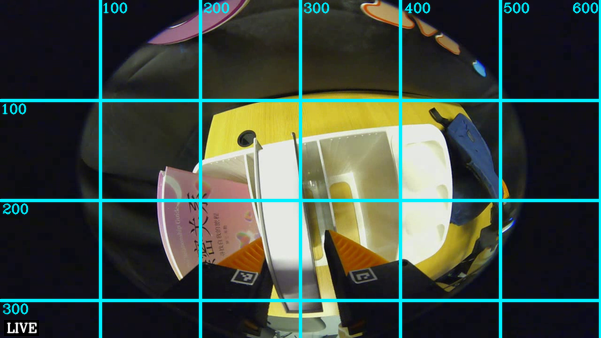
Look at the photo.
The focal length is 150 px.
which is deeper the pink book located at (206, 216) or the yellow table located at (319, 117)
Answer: The yellow table is the farther one.
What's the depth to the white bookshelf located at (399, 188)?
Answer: 15.9cm.
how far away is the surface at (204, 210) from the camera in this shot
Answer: Approximately 13.5cm.
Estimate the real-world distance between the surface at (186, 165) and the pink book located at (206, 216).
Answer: Somewhere around 42.7cm.
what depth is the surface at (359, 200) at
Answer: 32.0cm, roughly.
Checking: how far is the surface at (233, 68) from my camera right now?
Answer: Around 20.6cm.
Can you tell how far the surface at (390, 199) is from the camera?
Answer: Close to 18.1cm.
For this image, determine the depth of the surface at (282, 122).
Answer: Its depth is about 38.6cm.
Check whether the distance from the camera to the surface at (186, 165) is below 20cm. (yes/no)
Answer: No.
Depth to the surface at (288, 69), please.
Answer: Maybe 24.5cm.
